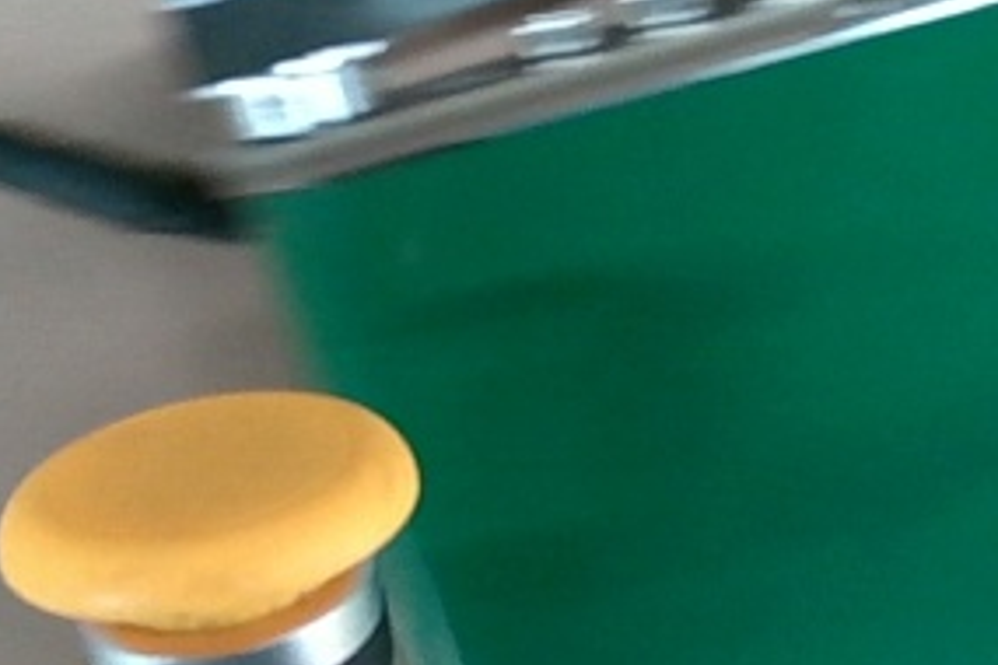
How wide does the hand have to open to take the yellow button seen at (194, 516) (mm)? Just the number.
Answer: 36
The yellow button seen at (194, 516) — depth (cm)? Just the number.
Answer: 11.7
